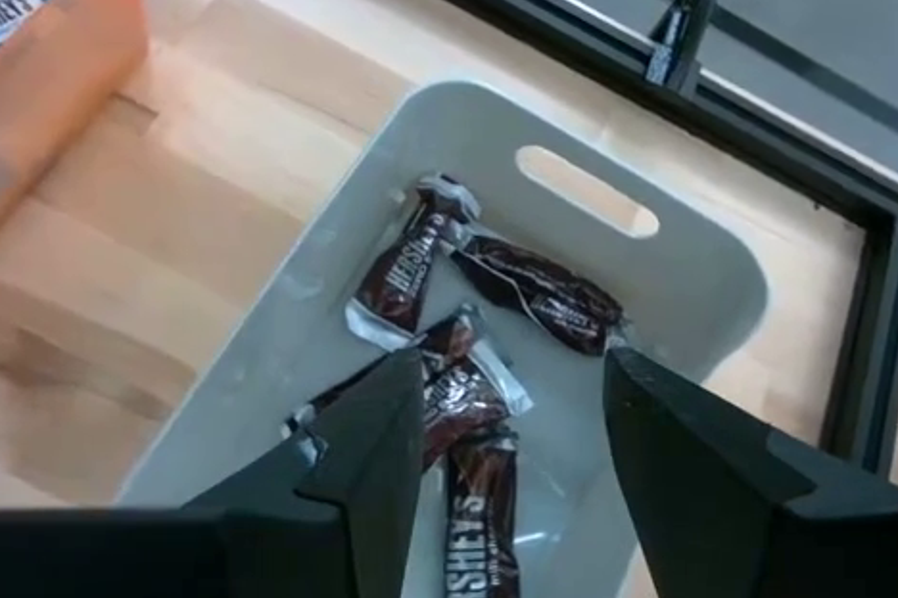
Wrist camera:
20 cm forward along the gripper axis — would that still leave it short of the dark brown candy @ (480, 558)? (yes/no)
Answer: no
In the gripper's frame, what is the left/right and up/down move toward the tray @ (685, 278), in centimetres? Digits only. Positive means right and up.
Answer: +6.8, -2.5
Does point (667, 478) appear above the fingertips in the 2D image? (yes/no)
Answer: no
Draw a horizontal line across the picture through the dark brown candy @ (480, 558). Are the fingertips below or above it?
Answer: above
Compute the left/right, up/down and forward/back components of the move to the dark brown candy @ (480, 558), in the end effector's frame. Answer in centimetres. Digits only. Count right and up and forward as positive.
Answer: -0.7, -11.7, +7.7
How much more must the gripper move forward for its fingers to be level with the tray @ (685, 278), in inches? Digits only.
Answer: 4.6
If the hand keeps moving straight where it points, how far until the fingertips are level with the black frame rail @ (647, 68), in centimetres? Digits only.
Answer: 21.9
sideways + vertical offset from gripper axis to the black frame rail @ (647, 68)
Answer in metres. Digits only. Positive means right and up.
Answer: +0.074, +0.044
